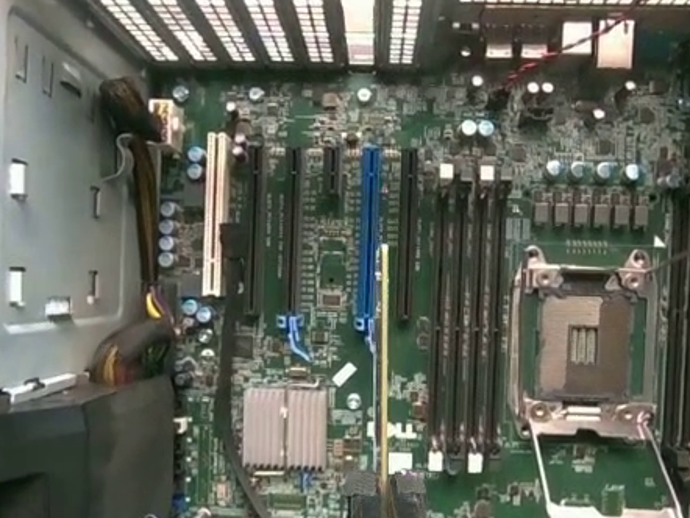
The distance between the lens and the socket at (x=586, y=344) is 12.7 inches.
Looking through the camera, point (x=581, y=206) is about 12.7 inches away.
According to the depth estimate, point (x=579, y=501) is 12.6 inches from the camera.
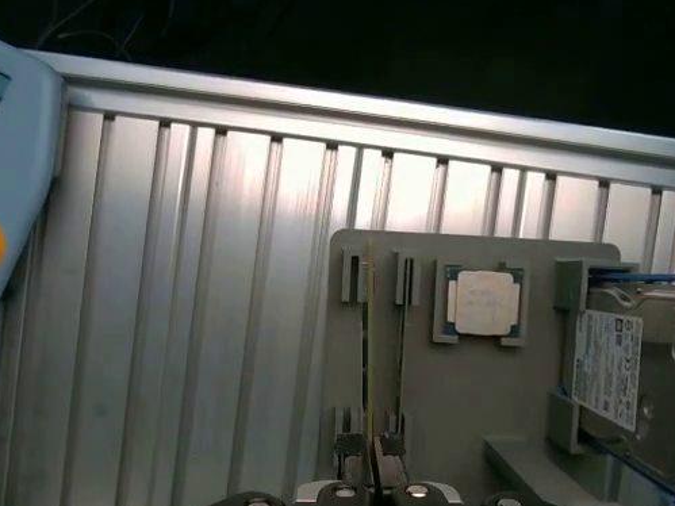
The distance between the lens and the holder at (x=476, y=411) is 14.6 inches.
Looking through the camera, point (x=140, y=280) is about 14.9 inches away.
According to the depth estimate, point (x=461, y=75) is 47.8 inches from the camera.
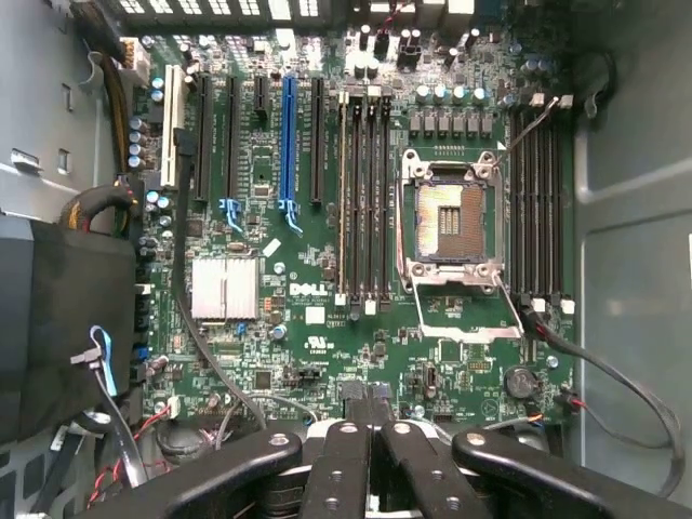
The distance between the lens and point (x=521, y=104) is 11.5 inches.
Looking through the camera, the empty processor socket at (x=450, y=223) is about 12.0 inches away.
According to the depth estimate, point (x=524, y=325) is 11.9 inches from the camera.
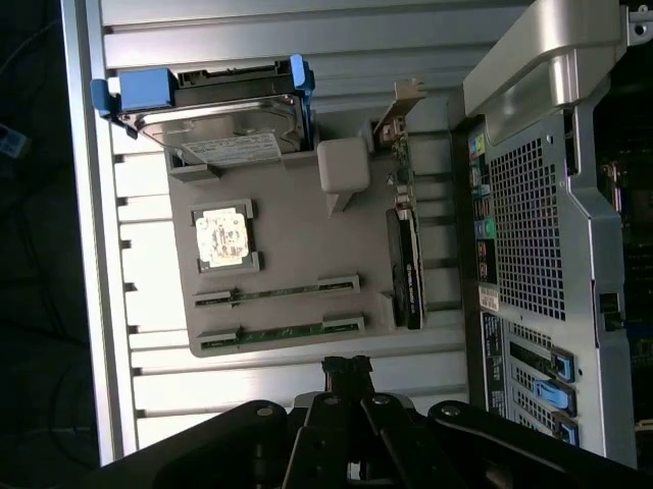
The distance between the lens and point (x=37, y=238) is 45.8 inches.
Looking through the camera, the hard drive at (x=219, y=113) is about 8.7 inches away.
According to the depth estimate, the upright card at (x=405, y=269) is 11.6 inches from the camera.
